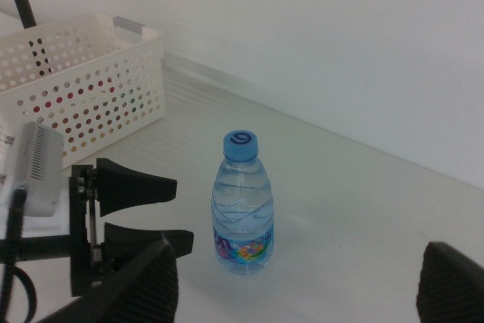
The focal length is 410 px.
The approach-axis offset between the TCP and the bottle is 246 mm.
To reach the bottle, the hand has to go left.
